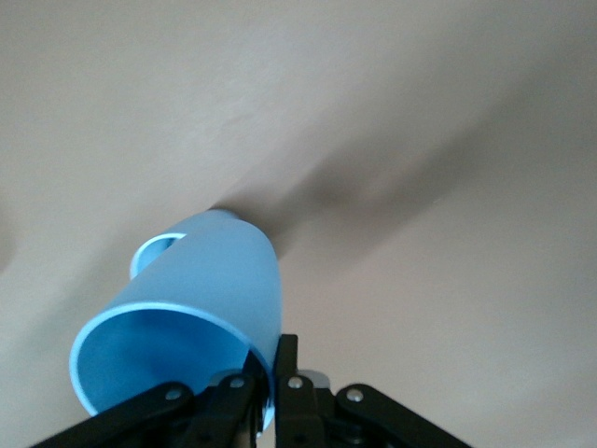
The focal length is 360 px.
1. Let me know the depth of the spot at pixel (96, 180).
0.376 meters
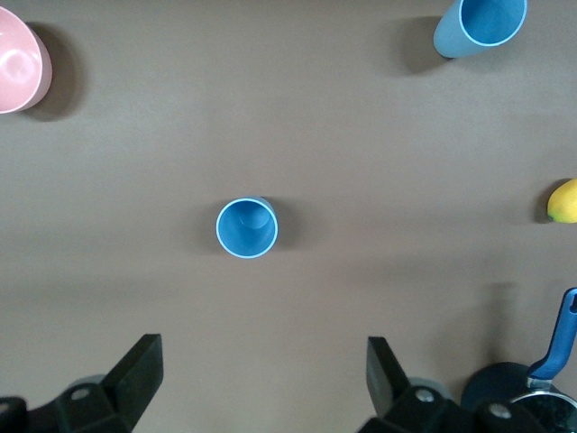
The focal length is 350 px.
2. Let me know the depth of the spot at pixel (54, 209).
0.545 meters
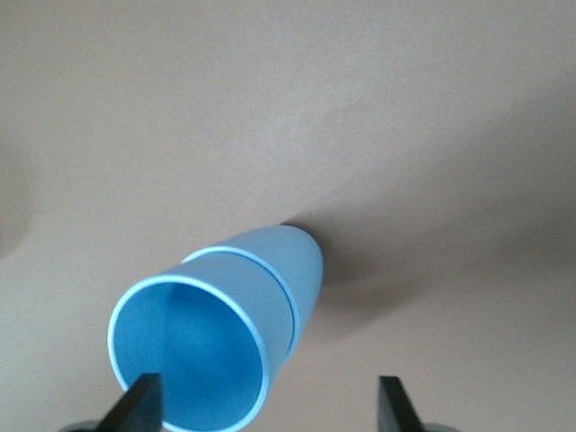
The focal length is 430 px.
3. Let me know the depth of the spot at pixel (157, 11).
0.324 meters
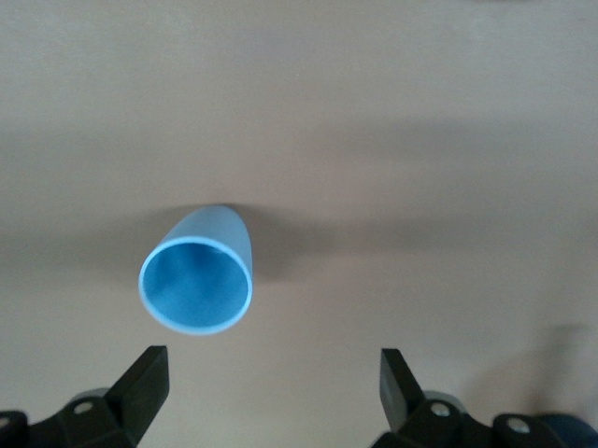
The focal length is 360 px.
4. Let me know the depth of the spot at pixel (184, 305).
0.288 meters
